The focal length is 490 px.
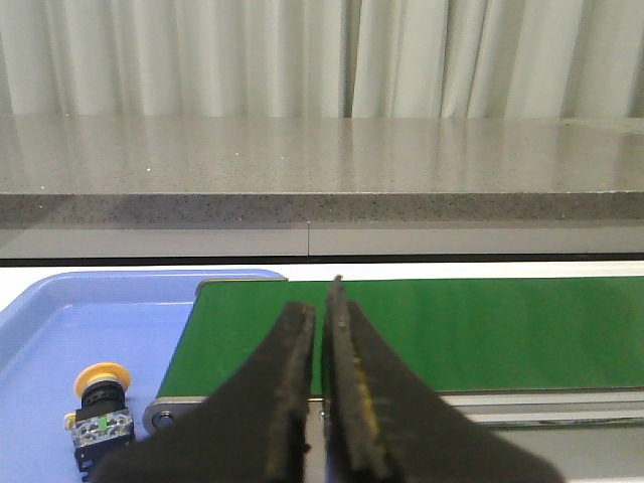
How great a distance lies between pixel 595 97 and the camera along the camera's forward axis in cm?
120.4

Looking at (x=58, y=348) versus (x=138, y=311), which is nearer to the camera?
(x=58, y=348)

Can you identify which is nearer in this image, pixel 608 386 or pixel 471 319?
pixel 608 386

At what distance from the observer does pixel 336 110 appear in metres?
1.169

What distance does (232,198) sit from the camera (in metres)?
0.596

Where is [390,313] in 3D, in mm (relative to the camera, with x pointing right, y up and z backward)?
(54, -75, -391)

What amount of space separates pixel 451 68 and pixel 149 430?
1054mm

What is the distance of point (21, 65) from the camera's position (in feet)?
3.517

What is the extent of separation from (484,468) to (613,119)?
1314 mm

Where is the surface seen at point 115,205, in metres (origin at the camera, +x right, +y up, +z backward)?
(-0.249, 0.016, -0.594)

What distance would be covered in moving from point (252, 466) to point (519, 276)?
0.605 m

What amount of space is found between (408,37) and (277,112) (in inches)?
13.38

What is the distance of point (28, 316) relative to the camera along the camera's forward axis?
0.472 metres

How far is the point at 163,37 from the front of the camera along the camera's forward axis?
1079mm

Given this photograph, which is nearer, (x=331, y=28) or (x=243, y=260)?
(x=243, y=260)

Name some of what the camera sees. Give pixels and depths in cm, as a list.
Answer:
- button [99, 411]: 33.5 cm
- conveyor belt [423, 333]: 36.4 cm
- shallow blue plastic tray [60, 333]: 47.8 cm

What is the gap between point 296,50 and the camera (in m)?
1.115

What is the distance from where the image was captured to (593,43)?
1161 millimetres
